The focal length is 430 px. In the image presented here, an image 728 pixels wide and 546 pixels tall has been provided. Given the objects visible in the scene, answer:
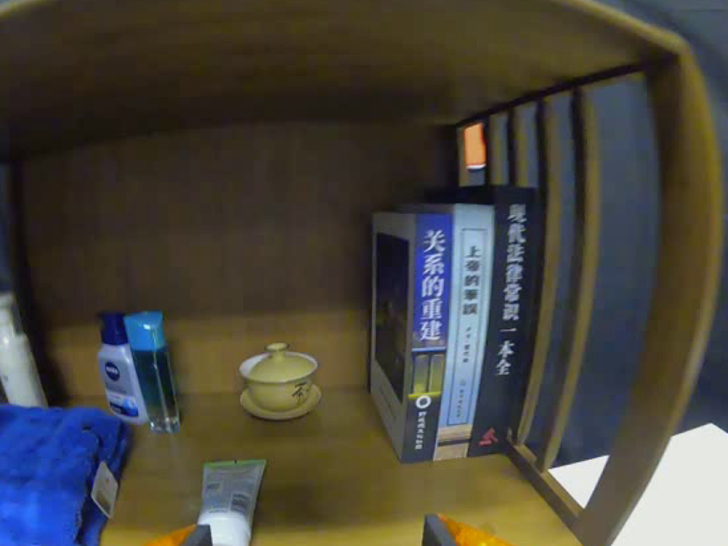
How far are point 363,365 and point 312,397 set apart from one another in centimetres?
10.3

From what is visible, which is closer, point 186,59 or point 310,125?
point 186,59

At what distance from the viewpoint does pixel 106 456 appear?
0.306m

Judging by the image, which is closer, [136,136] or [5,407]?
[5,407]

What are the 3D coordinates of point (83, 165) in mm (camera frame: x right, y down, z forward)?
(-345, -179, 460)

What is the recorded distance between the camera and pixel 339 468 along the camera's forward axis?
0.368m

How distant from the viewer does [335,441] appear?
0.419m

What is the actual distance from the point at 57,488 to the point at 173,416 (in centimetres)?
20.8

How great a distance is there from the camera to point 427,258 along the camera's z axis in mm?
348

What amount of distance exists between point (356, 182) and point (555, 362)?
1.088 feet

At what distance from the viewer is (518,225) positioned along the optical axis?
1.162 feet

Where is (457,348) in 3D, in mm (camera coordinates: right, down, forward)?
(81, 72, 363)

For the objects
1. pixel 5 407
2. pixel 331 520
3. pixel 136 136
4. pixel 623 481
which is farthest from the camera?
pixel 136 136

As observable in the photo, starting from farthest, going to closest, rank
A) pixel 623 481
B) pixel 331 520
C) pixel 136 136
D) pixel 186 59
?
1. pixel 136 136
2. pixel 331 520
3. pixel 186 59
4. pixel 623 481

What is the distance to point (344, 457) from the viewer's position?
38.7 cm

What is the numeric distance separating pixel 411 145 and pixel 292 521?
1.617ft

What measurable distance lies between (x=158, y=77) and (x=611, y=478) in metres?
0.467

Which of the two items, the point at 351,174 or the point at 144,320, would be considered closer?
the point at 144,320

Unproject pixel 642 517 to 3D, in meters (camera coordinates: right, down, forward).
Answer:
(0.395, 0.342, 0.407)

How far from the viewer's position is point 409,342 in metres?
0.367

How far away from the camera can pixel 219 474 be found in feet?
1.098

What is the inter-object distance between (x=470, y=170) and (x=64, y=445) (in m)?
0.542

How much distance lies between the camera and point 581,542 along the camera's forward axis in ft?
0.784
